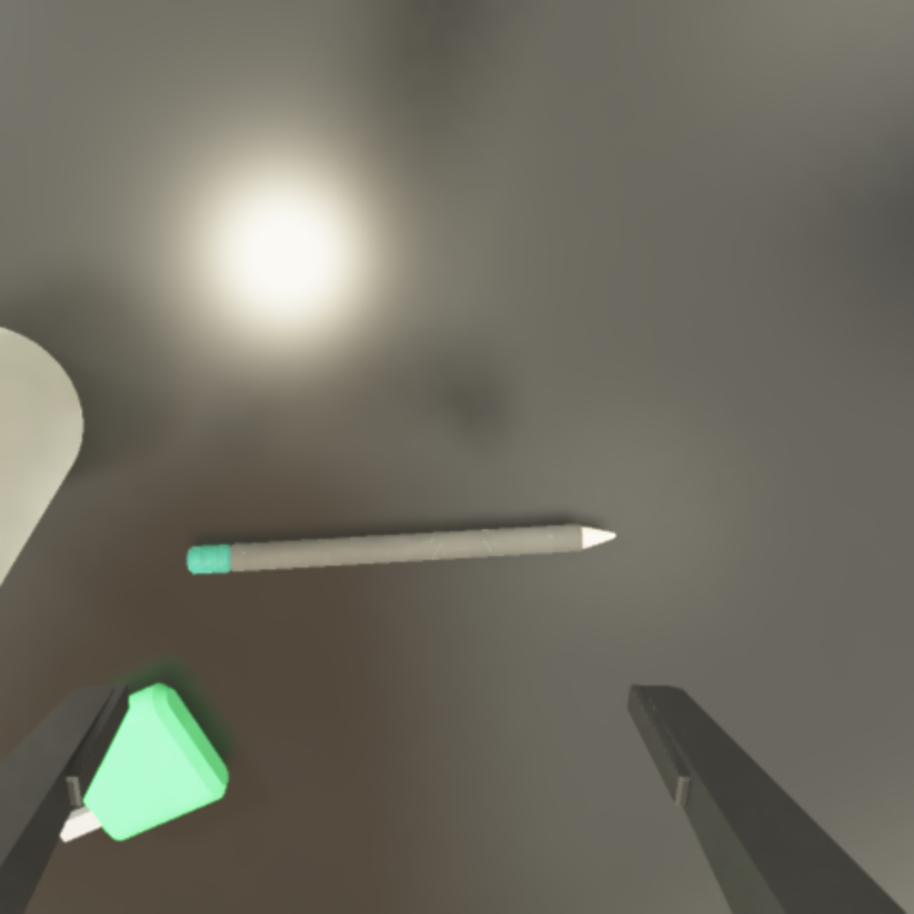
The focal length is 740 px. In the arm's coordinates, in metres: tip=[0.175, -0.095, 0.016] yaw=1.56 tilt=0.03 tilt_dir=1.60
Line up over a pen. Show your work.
Pen: pixel (393, 549)
Spot straight below the gripper: (370, 517)
Offset right in the picture ≈ 0.006 m
Offset up in the picture ≈ -0.007 m
Picture right, in the arm's axes = (cos(yaw), sin(yaw)) = (cos(1.56), sin(1.56)) = (0.011, 1.000)
Picture up, in the arm's axes = (-sin(yaw), cos(yaw)) = (-1.000, 0.011)
Move = offset right · picture right + offset up · picture up = 0.006 · (0.011, 1.000) + (-0.007) · (-1.000, 0.011) = (0.007, 0.006) m
Target = tip + move = (0.175, -0.095) + (0.007, 0.006) = (0.182, -0.089) m
Length of the move = √(0.007² + 0.006²) = 0.009 m
Lined up to begin with (within 0.02 m)? 0.009 < 0.02, so yes
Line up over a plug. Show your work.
Plug: pixel (151, 770)
Spot straight below the gripper: (370, 517)
Offset right in the picture ≈ -0.067 m
Offset up in the picture ≈ -0.076 m
Picture right, in the arm's axes = (cos(yaw), sin(yaw)) = (cos(1.56), sin(1.56)) = (0.011, 1.000)
Picture up, in the arm's axes = (-sin(yaw), cos(yaw)) = (-1.000, 0.011)
Move = offset right · picture right + offset up · picture up = -0.067 · (0.011, 1.000) + (-0.076) · (-1.000, 0.011) = (0.075, -0.068) m
Target = tip + move = (0.175, -0.095) + (0.075, -0.068) = (0.250, -0.163) m
Length of the move = √(0.075² + (-0.068)²) = 0.101 m
Lined up to begin with (within 0.02 m)? 0.101 ≥ 0.02, so no
